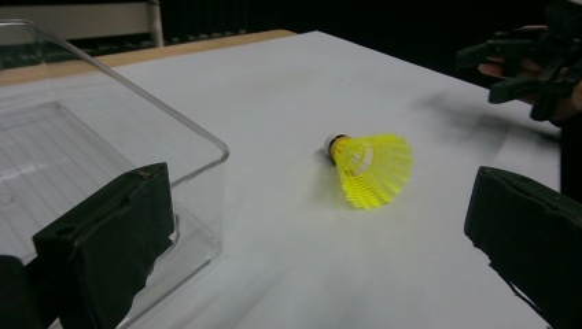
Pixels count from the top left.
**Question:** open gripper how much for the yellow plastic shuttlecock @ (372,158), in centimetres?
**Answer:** 5.9

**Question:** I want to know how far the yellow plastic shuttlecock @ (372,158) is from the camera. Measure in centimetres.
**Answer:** 27.1

